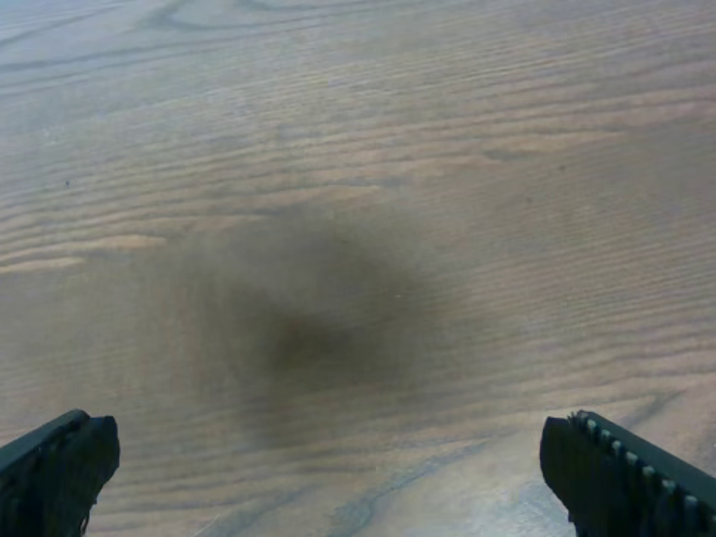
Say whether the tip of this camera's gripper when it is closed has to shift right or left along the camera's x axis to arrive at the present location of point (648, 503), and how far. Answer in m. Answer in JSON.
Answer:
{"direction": "right", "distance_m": 0.046}

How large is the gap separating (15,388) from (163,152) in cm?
19.9

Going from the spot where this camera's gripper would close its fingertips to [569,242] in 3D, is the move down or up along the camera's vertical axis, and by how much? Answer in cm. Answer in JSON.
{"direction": "up", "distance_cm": 5.1}

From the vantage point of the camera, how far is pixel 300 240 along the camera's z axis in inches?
13.31

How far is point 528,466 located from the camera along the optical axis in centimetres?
27.0

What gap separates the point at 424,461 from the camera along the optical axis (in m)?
0.272

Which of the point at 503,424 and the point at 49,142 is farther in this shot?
the point at 49,142

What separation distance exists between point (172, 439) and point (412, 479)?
5.58 inches

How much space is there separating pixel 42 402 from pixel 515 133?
0.376 m

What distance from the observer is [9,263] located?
34.0 cm

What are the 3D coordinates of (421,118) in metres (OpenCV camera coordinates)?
(0.049, -0.117, 0.383)

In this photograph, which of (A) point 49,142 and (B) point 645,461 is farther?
(A) point 49,142

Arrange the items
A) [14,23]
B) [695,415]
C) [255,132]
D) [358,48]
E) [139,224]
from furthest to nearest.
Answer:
[14,23], [358,48], [255,132], [139,224], [695,415]

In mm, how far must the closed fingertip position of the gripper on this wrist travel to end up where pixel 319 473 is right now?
195

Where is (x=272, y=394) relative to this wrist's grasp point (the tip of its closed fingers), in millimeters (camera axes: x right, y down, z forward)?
(-46, 43, 196)

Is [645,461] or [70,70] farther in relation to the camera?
[70,70]

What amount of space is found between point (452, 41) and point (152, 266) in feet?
1.014

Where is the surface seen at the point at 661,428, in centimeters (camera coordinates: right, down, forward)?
(16.8, 8.9, 27.6)

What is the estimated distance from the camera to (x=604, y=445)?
0.080m

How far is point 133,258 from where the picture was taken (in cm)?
33.7

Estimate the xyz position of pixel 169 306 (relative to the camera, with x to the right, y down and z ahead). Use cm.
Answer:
(-12.7, 2.6, 32.0)

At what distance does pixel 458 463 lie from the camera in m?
0.271

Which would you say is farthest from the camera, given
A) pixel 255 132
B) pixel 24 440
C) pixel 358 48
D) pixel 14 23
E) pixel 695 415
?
pixel 14 23

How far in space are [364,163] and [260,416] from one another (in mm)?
196

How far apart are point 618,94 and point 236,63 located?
314mm

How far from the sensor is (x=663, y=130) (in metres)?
0.367

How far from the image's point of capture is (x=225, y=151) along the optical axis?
37.7 centimetres
